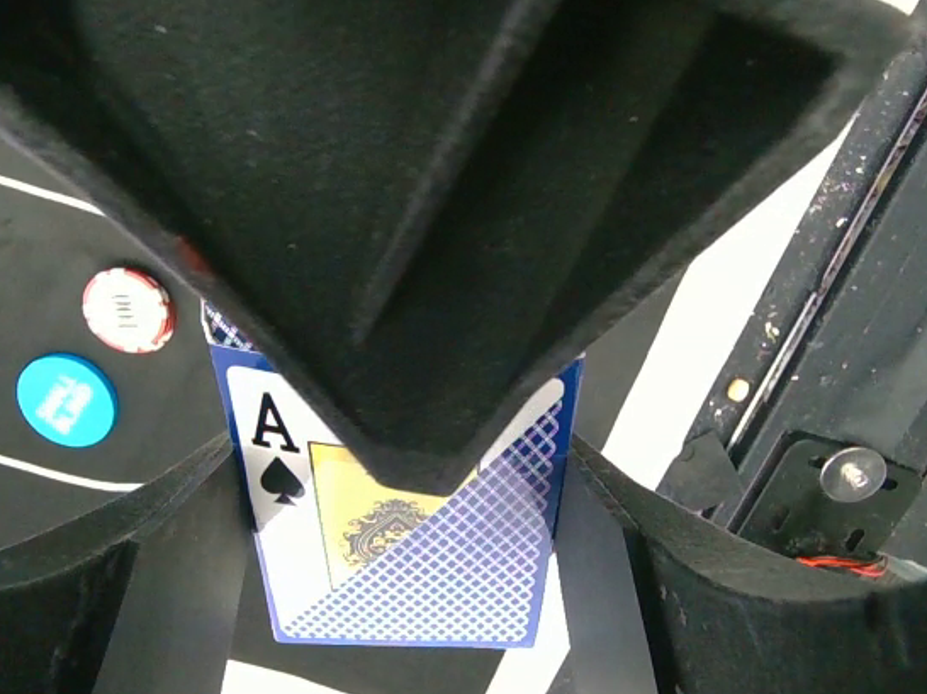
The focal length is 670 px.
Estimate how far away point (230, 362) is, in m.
0.115
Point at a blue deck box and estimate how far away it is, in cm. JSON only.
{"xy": [394, 557], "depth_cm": 13.8}
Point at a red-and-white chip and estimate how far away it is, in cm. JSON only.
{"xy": [129, 307], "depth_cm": 30.7}
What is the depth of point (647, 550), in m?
0.083
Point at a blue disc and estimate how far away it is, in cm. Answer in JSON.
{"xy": [68, 401], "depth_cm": 33.4}
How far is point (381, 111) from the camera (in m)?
0.061
